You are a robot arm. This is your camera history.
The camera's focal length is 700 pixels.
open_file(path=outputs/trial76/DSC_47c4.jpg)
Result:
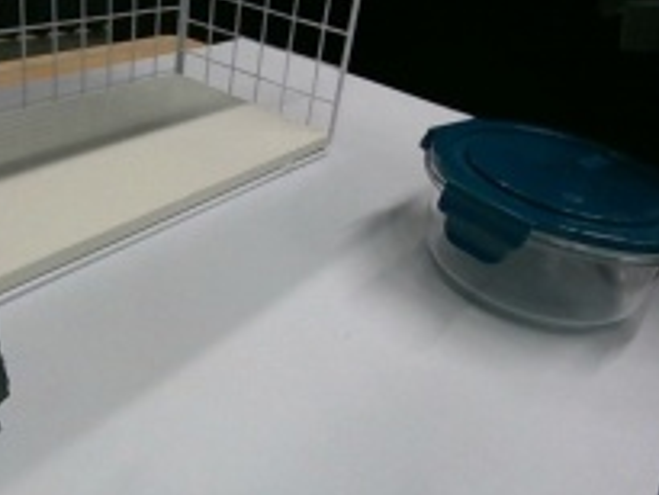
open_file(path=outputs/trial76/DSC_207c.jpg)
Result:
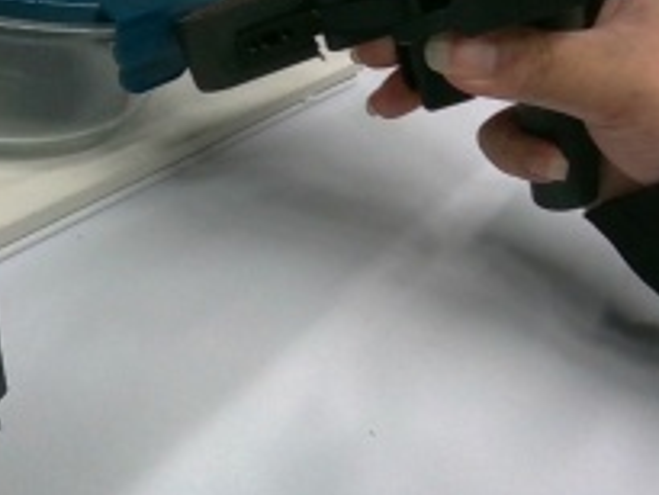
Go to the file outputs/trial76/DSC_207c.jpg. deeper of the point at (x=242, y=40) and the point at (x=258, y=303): point at (x=258, y=303)
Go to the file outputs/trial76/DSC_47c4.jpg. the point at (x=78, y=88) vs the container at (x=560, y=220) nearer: container at (x=560, y=220)
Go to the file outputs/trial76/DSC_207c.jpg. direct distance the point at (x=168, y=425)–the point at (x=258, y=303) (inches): 2.4
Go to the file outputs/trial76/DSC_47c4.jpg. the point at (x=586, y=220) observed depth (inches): 13.6
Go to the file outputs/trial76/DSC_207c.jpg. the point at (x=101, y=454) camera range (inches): 7.3
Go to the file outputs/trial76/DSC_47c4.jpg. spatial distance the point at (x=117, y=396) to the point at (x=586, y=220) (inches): 9.1
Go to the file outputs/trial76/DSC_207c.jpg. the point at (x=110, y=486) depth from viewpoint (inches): 7.1
